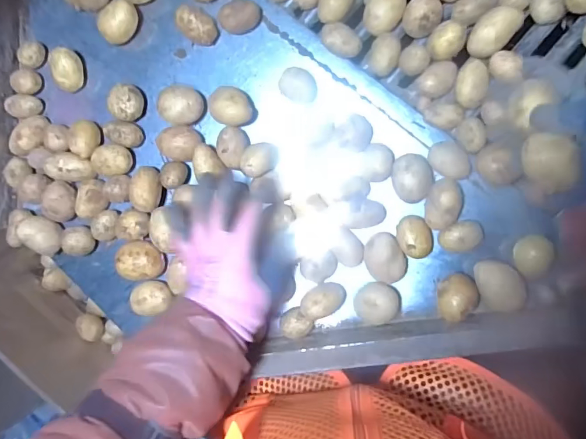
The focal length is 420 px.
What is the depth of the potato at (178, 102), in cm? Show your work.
Endpoints: (156, 105), (205, 105)
True size ≈ 5.9 cm
Size in pixels = 205 − 156 = 49 px
Distance = focal length × true size / size in pixels = 420 × 5.9 / 49 = 50.6 cm
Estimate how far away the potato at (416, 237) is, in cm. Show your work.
Endpoints: (414, 215), (414, 259)
True size ≈ 4.6 cm
Size in pixels = 259 − 215 = 44 px
Distance = focal length × true size / size in pixels = 420 × 4.6 / 44 = 43.9 cm
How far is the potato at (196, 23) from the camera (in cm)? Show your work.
Endpoints: (177, 8), (214, 43)
True size ≈ 6.2 cm
Size in pixels = √((214 − 177)² + (43 − 8)²) = 51 px
Distance = focal length × true size / size in pixels = 420 × 6.2 / 51 = 51.1 cm
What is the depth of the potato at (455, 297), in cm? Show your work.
Endpoints: (458, 273), (458, 321)
True size ≈ 5.1 cm
Size in pixels = 321 − 273 = 48 px
Distance = focal length × true size / size in pixels = 420 × 5.1 / 48 = 44.6 cm
